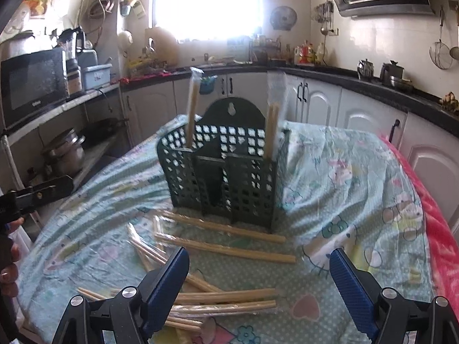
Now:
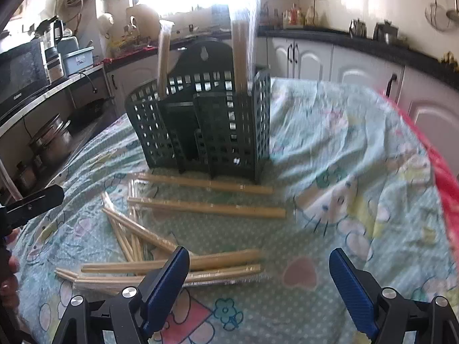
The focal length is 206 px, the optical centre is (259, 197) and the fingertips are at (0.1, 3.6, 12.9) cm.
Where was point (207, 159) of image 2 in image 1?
[229, 207]
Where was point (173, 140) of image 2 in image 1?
[200, 187]
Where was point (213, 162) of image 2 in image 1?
[235, 210]
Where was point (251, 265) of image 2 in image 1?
[267, 300]
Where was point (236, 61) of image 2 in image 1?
[267, 134]
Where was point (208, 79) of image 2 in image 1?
[233, 133]
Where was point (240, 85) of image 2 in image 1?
[268, 153]
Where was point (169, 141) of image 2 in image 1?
[196, 187]
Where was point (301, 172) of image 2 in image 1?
[309, 222]
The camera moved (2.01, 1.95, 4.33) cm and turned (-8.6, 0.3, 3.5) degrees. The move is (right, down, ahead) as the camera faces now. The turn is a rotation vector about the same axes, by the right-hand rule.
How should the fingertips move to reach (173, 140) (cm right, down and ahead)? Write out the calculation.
In image 1: (200, 187)
Lens distortion: too large to triangulate
Depth: about 23.1 cm
Right of the camera: about -10.5 cm
Down from the camera: about -6.9 cm
Offset = (right, down, depth) - fingertips = (-10.5, -6.9, 23.1) - (0.1, 3.6, 12.9) = (-10.6, -10.5, 10.2) cm
Between the fingers? no
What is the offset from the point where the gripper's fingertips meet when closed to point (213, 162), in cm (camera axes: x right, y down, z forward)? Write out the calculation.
In image 1: (235, 210)
Lens distortion: small
Corrected for the turn = (235, 210) rotated by (8.6, -0.3, -3.5) degrees = (234, 181)
Disparity in x = 234 - 213 = 21 px
Pixels from centre = 234 - 259 = -25 px
Depth = (focal length * move right - pixels from centre * move ahead) / disparity = (206 * 2.01 - (-25) * 4.33) / 21 = (414.06 - (-108.25)) / 21 = 522.31 / 21 = 24.9 cm
Right of the camera: about -5.7 cm
Down from the camera: about -4.4 cm
Offset = (right, down, depth) - fingertips = (-5.7, -4.4, 24.9) - (0.1, 3.6, 12.9) = (-5.8, -8.0, 12.0) cm
Between the fingers? no
